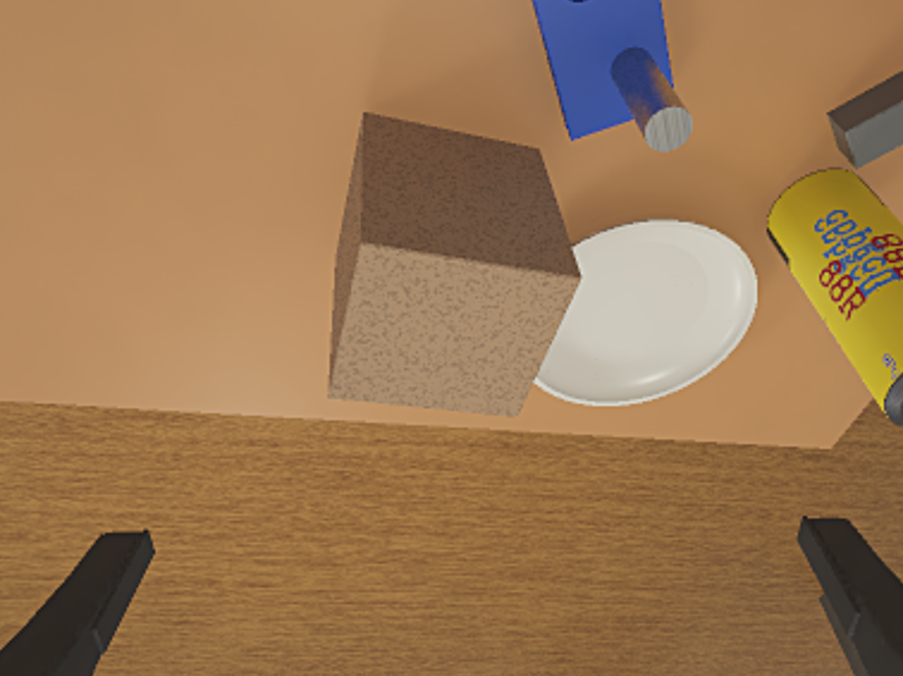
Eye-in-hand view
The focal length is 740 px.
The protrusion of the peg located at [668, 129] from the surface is 5.4 centimetres.
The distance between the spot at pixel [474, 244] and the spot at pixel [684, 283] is 18.3 centimetres.
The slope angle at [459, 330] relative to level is 0 degrees.
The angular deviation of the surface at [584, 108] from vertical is 90 degrees.
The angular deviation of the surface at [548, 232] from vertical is 0 degrees.
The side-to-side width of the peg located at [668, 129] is 1.8 centimetres.
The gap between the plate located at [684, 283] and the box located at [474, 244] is 1.4 centimetres.
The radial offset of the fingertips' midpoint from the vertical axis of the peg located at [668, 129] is 9.6 centimetres.
